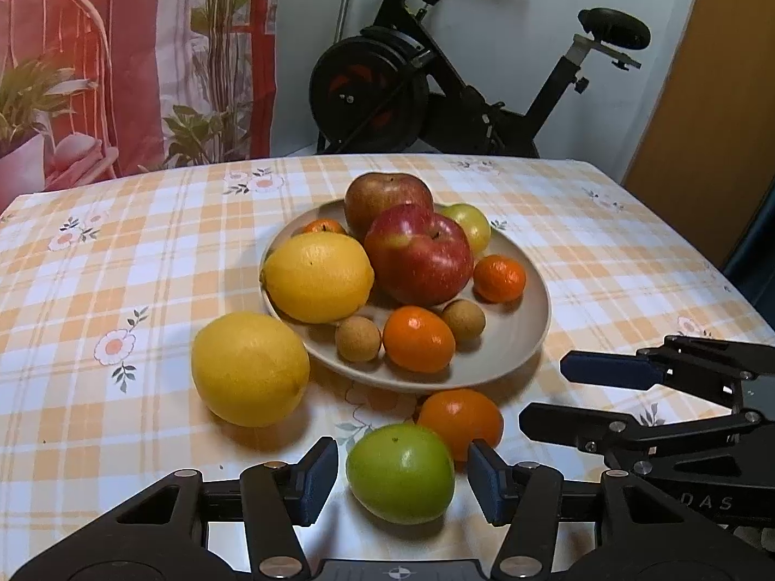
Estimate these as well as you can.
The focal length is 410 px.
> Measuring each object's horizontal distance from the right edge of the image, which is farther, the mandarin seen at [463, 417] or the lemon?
the lemon
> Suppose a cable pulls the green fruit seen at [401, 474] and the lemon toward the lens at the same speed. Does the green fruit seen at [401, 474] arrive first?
yes
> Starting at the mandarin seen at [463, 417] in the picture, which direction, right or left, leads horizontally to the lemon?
left
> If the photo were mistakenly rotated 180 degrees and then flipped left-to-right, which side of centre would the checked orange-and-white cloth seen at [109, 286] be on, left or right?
left
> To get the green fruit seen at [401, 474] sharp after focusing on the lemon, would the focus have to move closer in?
yes
